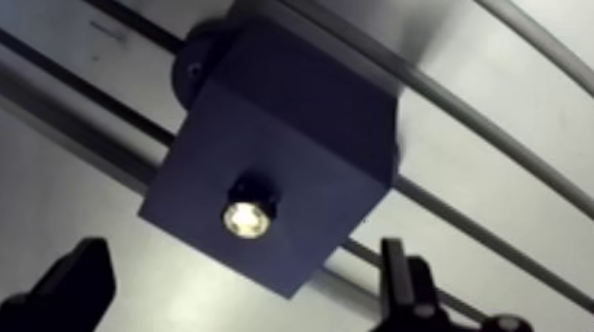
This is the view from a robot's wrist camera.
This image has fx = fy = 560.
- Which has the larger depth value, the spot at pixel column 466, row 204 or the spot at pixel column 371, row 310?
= spot at pixel column 371, row 310
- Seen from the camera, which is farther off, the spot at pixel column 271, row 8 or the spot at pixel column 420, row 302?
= spot at pixel column 271, row 8
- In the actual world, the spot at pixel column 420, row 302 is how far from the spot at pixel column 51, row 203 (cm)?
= 25.6
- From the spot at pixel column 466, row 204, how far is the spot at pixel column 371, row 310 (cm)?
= 9.1
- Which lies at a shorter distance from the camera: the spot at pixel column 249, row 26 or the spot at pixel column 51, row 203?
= spot at pixel column 249, row 26
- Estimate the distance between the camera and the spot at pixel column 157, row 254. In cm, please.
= 31.9
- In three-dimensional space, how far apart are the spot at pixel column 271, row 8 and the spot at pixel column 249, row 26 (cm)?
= 2.0
